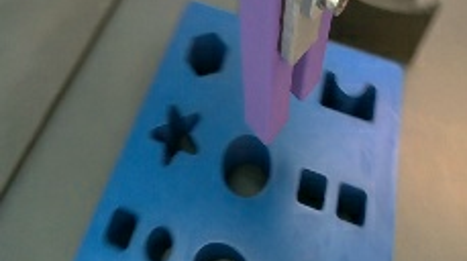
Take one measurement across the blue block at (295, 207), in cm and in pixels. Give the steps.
Actual size ≈ 22.8 cm
Opposite edges: (120, 155), (392, 236)
Apparent size = sqrt((392 - 120)^2 + (236 - 155)^2) = 284 px
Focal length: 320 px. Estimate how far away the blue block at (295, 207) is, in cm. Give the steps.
Depth = focal length * actual size / apparent size = 320 * 22.8 / 284 = 25.7 cm
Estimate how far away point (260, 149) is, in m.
0.289
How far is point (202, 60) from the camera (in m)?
0.347
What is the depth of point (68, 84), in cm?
36.5
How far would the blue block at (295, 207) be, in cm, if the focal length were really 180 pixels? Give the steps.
Depth = focal length * actual size / apparent size = 180 * 22.8 / 284 = 14.5 cm
